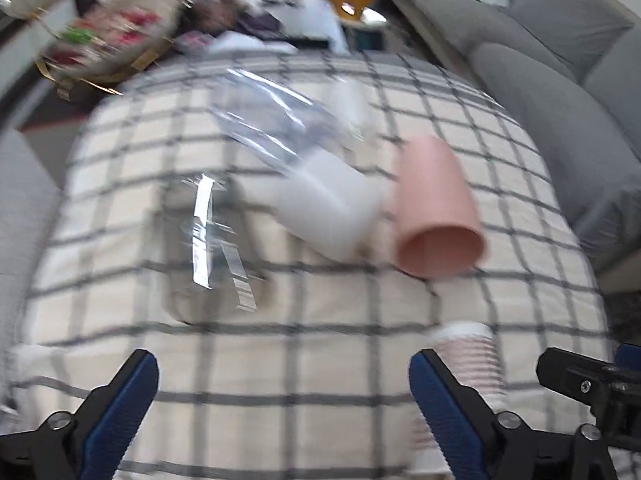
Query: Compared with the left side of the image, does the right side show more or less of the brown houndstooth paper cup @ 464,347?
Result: more
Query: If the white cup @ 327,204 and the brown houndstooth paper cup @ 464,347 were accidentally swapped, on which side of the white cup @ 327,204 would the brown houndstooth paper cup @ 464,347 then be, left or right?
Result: left
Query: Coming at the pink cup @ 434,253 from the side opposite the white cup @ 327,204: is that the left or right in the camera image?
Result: right
